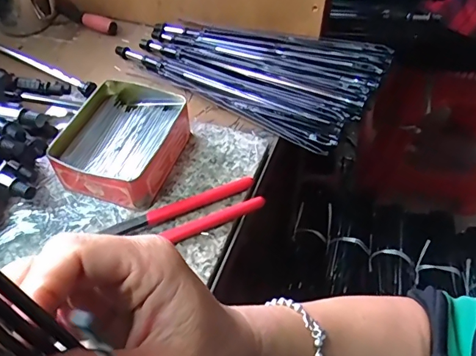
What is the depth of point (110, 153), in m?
0.416
